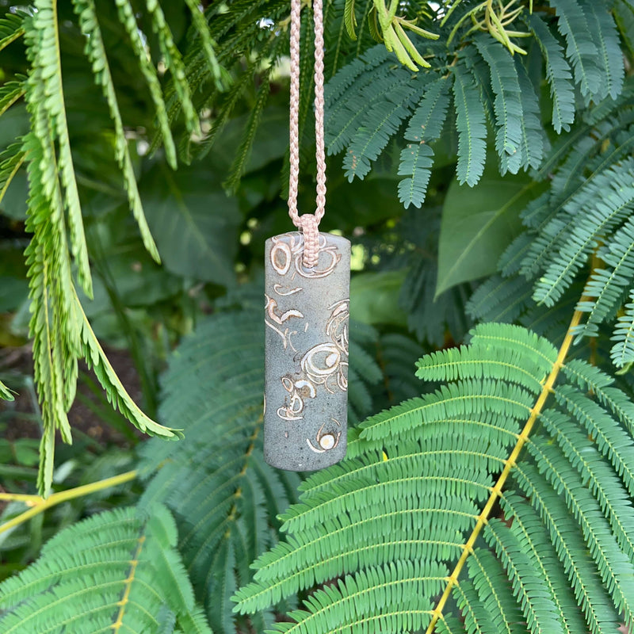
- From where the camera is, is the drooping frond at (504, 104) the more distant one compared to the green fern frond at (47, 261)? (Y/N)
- Y
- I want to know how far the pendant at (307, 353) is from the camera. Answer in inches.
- The depth is 9.5 in.
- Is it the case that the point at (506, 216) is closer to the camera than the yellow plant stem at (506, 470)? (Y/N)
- N
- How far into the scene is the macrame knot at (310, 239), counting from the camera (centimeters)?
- Approximately 23.3 cm.
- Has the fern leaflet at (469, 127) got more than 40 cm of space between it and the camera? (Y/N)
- N
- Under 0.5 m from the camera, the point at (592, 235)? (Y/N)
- Y
